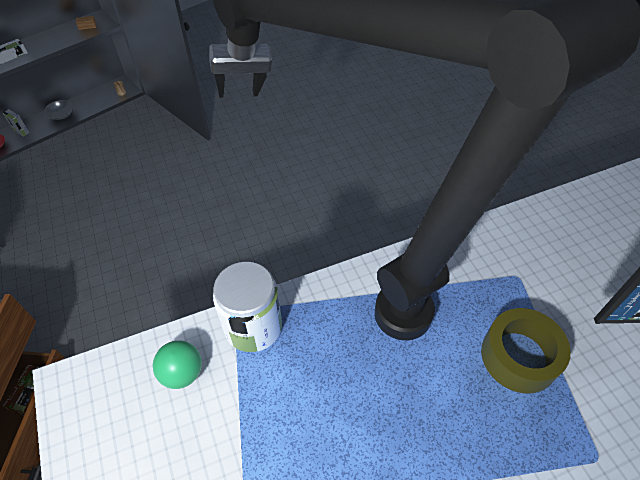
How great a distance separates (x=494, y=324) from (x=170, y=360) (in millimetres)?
456

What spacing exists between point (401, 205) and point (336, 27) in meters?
1.37

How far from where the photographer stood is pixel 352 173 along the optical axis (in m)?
1.98

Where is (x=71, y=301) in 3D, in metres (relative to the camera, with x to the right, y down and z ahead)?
(-0.794, 0.196, 1.646)

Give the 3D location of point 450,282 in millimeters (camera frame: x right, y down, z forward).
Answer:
(213, 69, 842)

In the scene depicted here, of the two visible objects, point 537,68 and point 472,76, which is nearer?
point 537,68

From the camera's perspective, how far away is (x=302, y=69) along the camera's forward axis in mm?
2365

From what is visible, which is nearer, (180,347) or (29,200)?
(180,347)

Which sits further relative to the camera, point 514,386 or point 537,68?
point 514,386

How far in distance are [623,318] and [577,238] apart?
0.26 metres

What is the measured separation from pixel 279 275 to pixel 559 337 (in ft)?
3.55

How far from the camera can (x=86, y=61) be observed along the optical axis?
85.31 inches

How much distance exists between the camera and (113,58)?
7.340 ft

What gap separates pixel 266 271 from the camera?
70.9 cm

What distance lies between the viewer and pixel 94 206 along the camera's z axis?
1.88 meters

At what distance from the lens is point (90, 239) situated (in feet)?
5.88

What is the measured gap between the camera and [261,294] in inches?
27.05

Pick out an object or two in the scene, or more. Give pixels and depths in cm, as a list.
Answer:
- jar (248,306): 67.6 cm
